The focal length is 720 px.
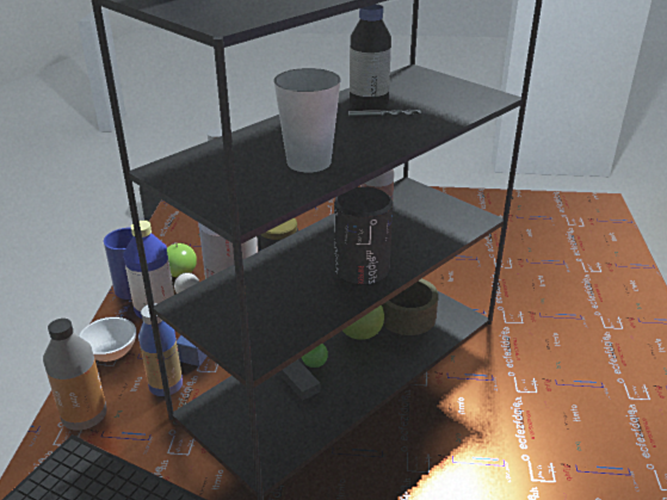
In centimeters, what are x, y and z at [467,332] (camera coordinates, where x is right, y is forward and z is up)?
(21.4, 115.2, -13.2)

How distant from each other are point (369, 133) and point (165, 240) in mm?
651

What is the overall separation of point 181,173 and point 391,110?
300 mm

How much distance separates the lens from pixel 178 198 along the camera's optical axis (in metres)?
0.744

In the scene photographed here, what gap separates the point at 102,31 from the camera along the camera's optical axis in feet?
2.316

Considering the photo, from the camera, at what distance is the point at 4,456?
2.065m

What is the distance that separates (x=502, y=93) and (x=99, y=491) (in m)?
0.738

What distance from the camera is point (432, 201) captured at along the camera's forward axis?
1122 mm

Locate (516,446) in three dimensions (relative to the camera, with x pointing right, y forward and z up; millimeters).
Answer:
(246, 969, -265)

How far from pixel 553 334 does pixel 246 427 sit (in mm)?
517

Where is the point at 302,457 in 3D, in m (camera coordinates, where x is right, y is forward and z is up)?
(-0.041, 0.941, -0.273)

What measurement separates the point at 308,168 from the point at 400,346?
432mm

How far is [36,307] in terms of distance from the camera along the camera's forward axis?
104.19 inches

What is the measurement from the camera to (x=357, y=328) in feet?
3.609

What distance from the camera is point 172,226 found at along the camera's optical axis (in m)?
1.442

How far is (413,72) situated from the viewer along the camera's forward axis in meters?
1.055

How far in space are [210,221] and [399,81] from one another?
436 mm

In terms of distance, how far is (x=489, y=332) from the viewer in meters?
1.167
